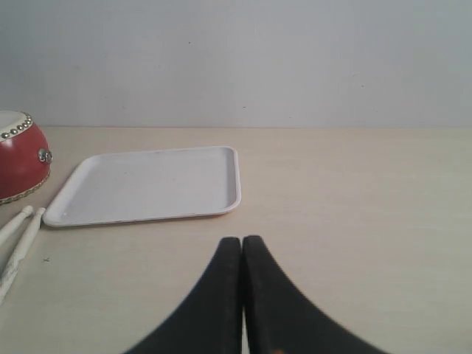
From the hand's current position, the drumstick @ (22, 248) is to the left.
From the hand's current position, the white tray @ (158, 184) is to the left.
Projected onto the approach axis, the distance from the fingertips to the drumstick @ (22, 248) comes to 11 in.
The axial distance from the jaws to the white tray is 16 in.
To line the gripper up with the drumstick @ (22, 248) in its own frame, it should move 10 in to the left and 7 in down.
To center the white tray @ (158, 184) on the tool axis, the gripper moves 4 in to the left and 6 in down.
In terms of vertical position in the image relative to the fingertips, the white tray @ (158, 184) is further up.
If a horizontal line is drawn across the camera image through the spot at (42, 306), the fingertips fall above it.
